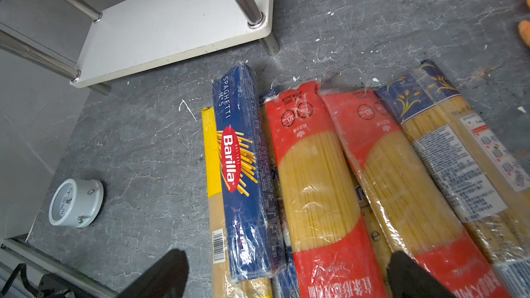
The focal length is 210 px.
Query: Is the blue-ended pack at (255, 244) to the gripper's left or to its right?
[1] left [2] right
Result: [1] left
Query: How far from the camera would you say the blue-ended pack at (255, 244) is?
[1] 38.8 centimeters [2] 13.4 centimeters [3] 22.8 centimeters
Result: [3] 22.8 centimeters
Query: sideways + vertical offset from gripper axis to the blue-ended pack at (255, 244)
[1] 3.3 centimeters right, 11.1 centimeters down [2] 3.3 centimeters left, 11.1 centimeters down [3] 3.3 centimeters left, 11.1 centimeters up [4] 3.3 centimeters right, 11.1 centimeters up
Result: [2] 3.3 centimeters left, 11.1 centimeters down
